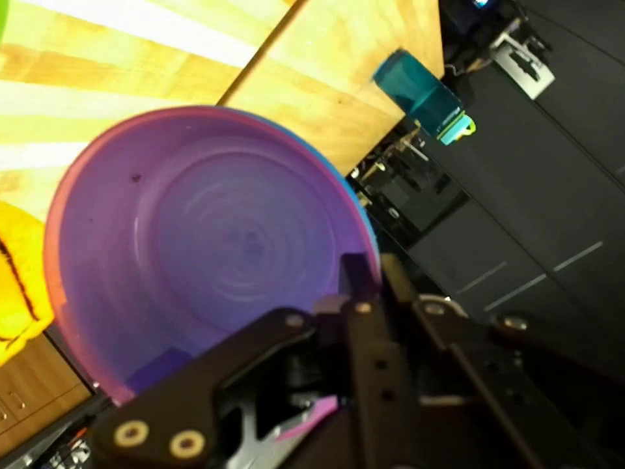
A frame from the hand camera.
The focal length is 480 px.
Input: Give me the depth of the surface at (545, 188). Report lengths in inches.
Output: 192.4
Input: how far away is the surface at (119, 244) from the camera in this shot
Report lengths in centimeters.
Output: 18.5
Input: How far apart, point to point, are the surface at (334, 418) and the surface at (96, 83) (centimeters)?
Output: 32.7
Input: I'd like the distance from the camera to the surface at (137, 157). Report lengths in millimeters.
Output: 173
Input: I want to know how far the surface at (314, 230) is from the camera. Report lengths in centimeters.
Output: 19.0
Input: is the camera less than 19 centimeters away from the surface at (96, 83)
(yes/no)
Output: No
